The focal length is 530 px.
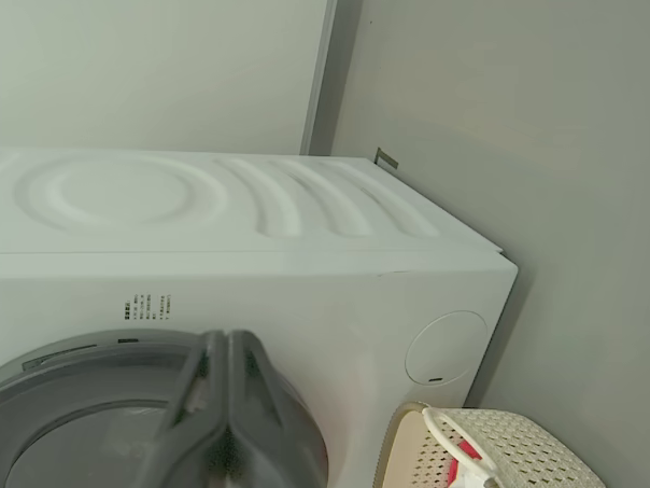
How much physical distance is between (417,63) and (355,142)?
22.6 centimetres

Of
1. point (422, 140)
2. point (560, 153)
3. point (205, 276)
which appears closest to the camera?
point (205, 276)

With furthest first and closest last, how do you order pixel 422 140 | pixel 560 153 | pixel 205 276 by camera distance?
1. pixel 422 140
2. pixel 560 153
3. pixel 205 276

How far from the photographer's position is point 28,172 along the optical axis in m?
0.670

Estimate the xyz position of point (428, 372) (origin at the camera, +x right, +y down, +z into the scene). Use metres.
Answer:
(0.109, 0.139, 0.589)

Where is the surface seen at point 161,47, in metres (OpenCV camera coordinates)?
(-0.293, -0.348, 0.974)

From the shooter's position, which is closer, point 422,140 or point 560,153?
point 560,153

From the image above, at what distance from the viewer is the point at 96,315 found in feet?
1.542

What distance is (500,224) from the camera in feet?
2.232

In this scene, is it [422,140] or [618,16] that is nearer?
[618,16]

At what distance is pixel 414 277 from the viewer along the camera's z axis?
0.552 metres

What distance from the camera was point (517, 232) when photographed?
0.655m

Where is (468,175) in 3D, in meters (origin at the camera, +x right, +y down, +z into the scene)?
(0.175, -0.082, 0.754)

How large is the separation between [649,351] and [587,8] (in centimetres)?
33.5

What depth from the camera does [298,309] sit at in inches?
20.63

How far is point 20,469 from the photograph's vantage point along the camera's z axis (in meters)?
0.506

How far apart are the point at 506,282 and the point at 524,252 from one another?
6.2 cm

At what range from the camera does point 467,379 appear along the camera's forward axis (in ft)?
1.993

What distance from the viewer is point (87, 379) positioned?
473mm

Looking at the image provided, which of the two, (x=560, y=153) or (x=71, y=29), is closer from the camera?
(x=560, y=153)

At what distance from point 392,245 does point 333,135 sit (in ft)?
1.936

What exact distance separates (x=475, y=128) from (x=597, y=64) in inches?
7.02

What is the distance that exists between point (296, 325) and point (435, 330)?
14.7cm
